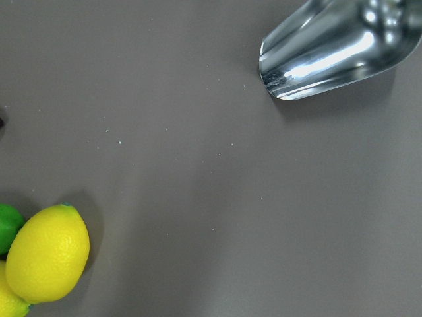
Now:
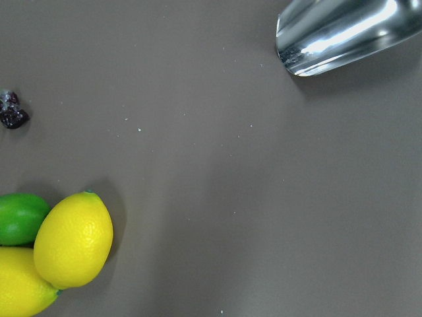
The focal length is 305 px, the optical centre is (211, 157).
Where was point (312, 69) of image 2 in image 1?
[293, 93]
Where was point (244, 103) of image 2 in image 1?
[226, 121]
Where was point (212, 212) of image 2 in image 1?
[191, 227]
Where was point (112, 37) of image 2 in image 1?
[95, 47]
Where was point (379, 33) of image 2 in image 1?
[357, 64]
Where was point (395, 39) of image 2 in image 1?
[371, 70]
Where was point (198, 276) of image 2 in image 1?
[174, 291]
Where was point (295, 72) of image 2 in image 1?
[276, 95]
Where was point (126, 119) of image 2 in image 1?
[107, 130]
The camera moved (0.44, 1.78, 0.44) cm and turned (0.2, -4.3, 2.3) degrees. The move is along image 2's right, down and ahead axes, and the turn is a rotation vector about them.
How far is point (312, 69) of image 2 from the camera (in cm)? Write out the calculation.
Same point in image 1: (293, 93)
Lens distortion: small
With the camera's turn undone = (293, 93) rotated by (-0.2, 4.3, -2.3) degrees = (315, 89)
Disparity in y = 89 − 69 = 20 px
Pixels from centre = 89 − 157 = -68 px
Depth = (focal length × move down − pixels from centre × move ahead) / disparity = (305 × 1.78 − (-68) × 0.44) / 20 = (542.9 − (-29.92)) / 20 = 572.82 / 20 = 28.6 cm
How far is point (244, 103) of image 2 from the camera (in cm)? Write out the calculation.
Same point in image 1: (226, 121)
Lens distortion: small
With the camera's turn undone = (226, 121) rotated by (-0.2, 4.3, -2.3) degrees = (248, 121)
Disparity in y = 121 − 103 = 18 px
Pixels from centre = 121 − 157 = -36 px
Depth = (focal length × move down − pixels from centre × move ahead) / disparity = (305 × 1.78 − (-36) × 0.44) / 18 = (542.9 − (-15.84)) / 18 = 558.74 / 18 = 31.0 cm
